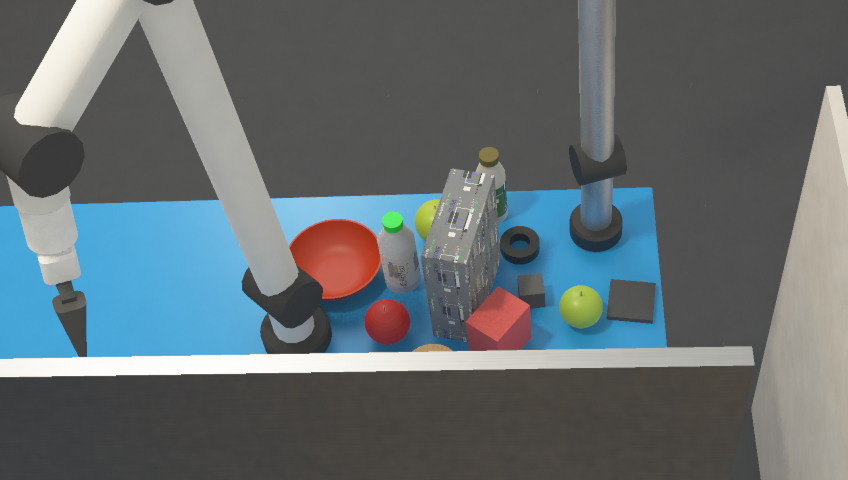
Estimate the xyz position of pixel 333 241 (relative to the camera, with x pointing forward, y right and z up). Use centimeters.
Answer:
(197.8, -14.3, -0.2)

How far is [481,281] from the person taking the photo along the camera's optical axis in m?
1.82

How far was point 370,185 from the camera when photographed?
3.03 meters

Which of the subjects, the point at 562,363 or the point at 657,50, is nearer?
the point at 562,363

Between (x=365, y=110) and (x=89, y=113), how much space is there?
0.73 meters

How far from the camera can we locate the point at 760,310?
8.911ft

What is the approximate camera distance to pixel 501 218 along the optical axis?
1.98 meters

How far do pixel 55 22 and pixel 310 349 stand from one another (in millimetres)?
2028

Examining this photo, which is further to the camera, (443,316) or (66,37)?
(443,316)

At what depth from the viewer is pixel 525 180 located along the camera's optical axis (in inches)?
118.01

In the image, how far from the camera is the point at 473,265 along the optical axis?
174.4 cm

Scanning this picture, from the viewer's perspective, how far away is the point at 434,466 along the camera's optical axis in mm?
1291

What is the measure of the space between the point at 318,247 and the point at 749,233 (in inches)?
49.41

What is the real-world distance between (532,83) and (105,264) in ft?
4.87

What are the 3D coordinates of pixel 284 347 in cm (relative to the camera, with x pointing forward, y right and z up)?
(184.0, -20.5, -15.8)

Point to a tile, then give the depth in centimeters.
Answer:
[631, 301], 186.3 centimeters

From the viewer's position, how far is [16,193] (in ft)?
4.38

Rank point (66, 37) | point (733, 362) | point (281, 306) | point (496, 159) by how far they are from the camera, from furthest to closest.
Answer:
point (496, 159) → point (281, 306) → point (66, 37) → point (733, 362)
